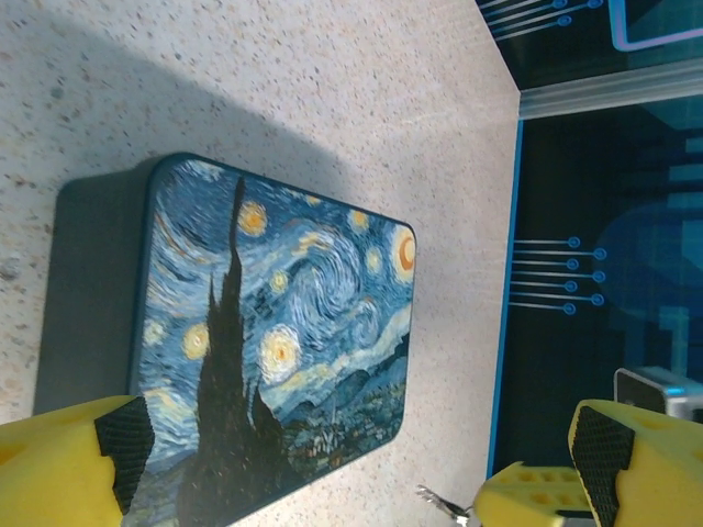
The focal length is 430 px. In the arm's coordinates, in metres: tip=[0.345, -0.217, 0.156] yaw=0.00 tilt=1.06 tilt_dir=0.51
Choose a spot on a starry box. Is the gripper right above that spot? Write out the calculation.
Starry box: pixel (243, 299)
Going straight down, the gripper lands at: (170, 370)
Error right in the image ≈ 0.028 m
Error up in the image ≈ 0.020 m
Image right, in the arm's axes = (cos(yaw), sin(yaw)) = (cos(0.00), sin(0.00)) = (1.000, 0.000)
Image up, in the arm's axes = (-sin(yaw), cos(yaw)) = (0.000, 1.000)
Move = error right × image right + error up × image up = 0.028 × (1.000, 0.000) + 0.020 × (0.000, 1.000) = (0.028, 0.020) m
Goal = tip + move = (0.345, -0.217) + (0.028, 0.020) = (0.373, -0.197) m
Distance to move = √(0.028² + 0.020²) = 0.034 m
Lined up (within 0.02 m)? 0.034 ≥ 0.02, so no
